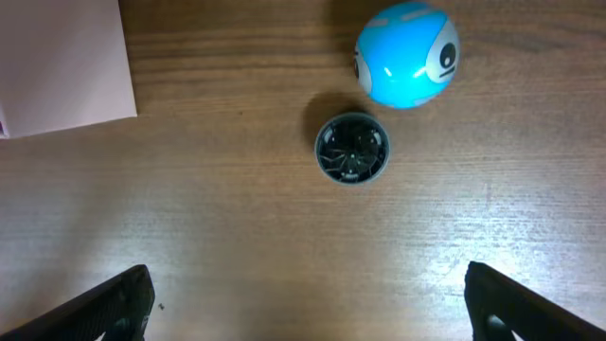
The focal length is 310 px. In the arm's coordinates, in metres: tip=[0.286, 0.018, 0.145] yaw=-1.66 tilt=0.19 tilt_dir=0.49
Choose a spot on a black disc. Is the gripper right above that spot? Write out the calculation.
Black disc: pixel (352, 142)
Spot straight below the gripper: (320, 169)
Offset right in the image ≈ 0.021 m
Offset up in the image ≈ 0.020 m
Image right, in the arm's axes = (cos(yaw), sin(yaw)) = (cos(-1.66), sin(-1.66)) = (-0.089, -0.996)
Image up, in the arm's axes = (-sin(yaw), cos(yaw)) = (0.996, -0.089)
Move = offset right × image right + offset up × image up = 0.021 × (-0.089, -0.996) + 0.020 × (0.996, -0.089) = (0.018, -0.023) m
Goal = tip + move = (0.286, 0.018) + (0.018, -0.023) = (0.304, -0.005) m
Distance to move = √(0.018² + (-0.023)²) = 0.029 m
Lined up (within 0.02 m)? 0.029 ≥ 0.02, so no
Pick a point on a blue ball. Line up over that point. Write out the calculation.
Blue ball: pixel (409, 45)
Spot straight below the gripper: (320, 169)
Offset right in the image ≈ 0.047 m
Offset up in the image ≈ 0.079 m
Image right, in the arm's axes = (cos(yaw), sin(yaw)) = (cos(-1.66), sin(-1.66)) = (-0.089, -0.996)
Image up, in the arm's axes = (-sin(yaw), cos(yaw)) = (0.996, -0.089)
Move = offset right × image right + offset up × image up = 0.047 × (-0.089, -0.996) + 0.079 × (0.996, -0.089) = (0.075, -0.054) m
Goal = tip + move = (0.286, 0.018) + (0.075, -0.054) = (0.361, -0.036) m
Distance to move = √(0.075² + (-0.054)²) = 0.092 m
Lined up before the move (within 0.02 m)? 0.092 ≥ 0.02, so no
